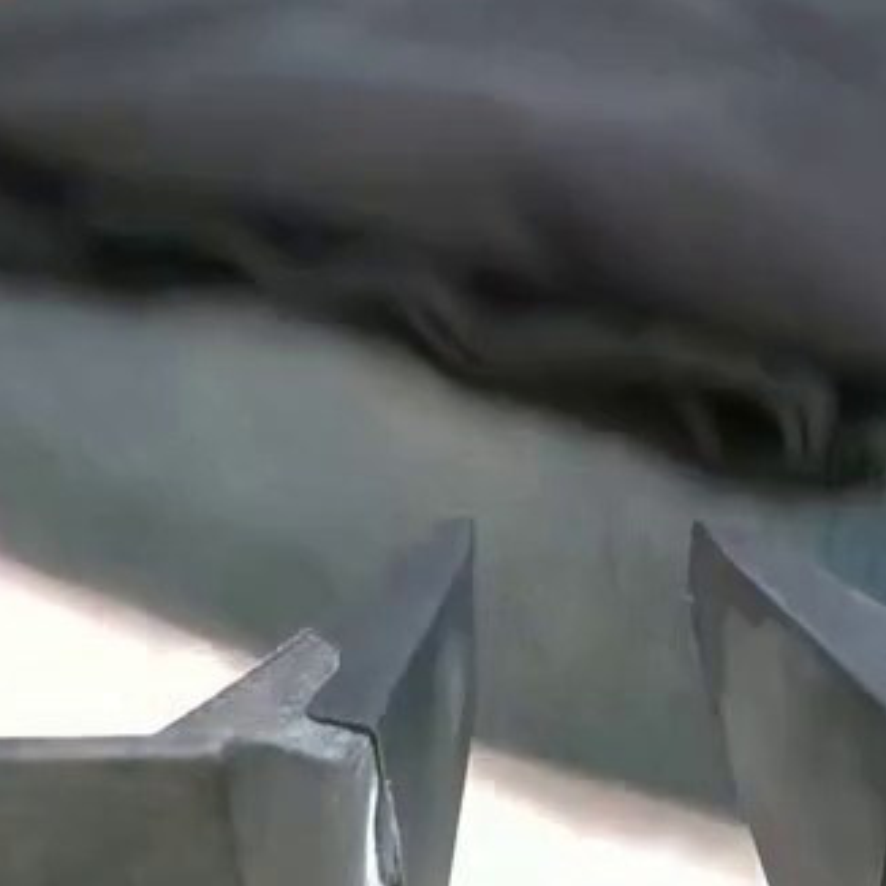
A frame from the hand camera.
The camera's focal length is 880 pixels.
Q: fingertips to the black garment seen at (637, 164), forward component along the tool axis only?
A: about 2.7 in
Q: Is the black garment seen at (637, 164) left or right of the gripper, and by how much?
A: right: 0.5 in
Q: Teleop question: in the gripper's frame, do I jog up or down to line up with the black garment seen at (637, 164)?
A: up
